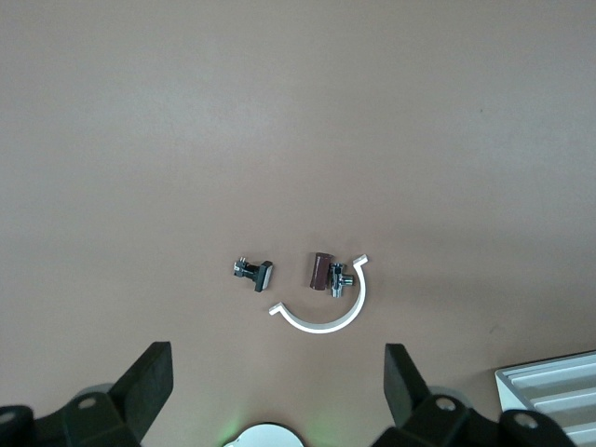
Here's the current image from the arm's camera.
Prompt: Find the depth of the white C-shaped clamp at <321, 328>.
Response: 652mm.

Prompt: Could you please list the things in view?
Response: A white curved piece, small dark fittings, a brown piece, a white slatted object, a white rounded object and black gripper jaws.

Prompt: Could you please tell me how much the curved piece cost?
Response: I'm sorry, but the photo doesn't show what it cost.

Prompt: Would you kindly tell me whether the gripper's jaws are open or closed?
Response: The gripper's jaws are open, with a wide gap between them.

